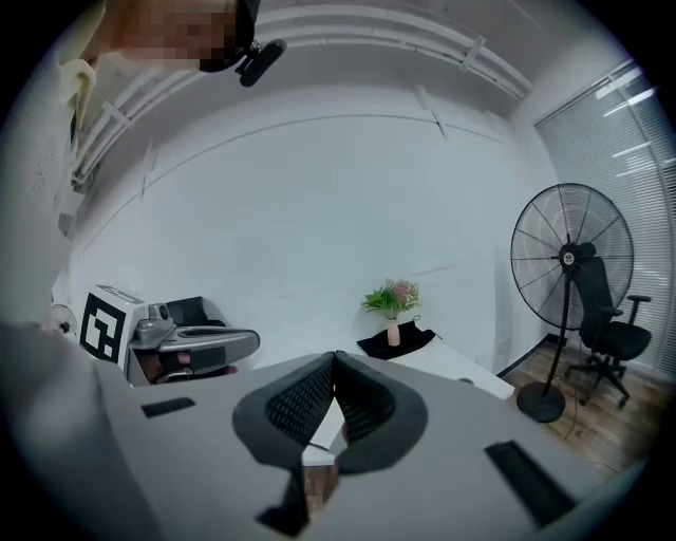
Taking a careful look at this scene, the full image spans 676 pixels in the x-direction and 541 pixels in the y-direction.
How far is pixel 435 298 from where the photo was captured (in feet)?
2.700

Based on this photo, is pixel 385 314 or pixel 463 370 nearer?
pixel 463 370

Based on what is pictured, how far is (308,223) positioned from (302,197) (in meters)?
0.153

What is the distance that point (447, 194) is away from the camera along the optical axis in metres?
0.821

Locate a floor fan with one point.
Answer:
(571, 264)

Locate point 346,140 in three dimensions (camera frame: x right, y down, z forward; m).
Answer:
(0.062, -0.799, 0.791)

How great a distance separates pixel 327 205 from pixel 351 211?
4.95 inches

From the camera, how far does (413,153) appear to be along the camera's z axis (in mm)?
809

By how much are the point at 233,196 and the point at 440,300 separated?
134.0 centimetres

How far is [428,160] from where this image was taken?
0.814 metres

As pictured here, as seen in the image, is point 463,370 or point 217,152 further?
point 217,152

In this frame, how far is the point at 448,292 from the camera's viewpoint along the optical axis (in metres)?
0.826

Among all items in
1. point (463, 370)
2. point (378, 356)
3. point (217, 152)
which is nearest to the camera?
point (463, 370)

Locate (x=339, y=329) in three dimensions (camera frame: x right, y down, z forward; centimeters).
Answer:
(1.6, 29.1, 80.6)

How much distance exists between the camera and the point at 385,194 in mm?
804

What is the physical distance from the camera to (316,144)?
784 mm

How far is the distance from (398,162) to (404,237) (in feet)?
1.544

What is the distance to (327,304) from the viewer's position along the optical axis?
2.631 ft
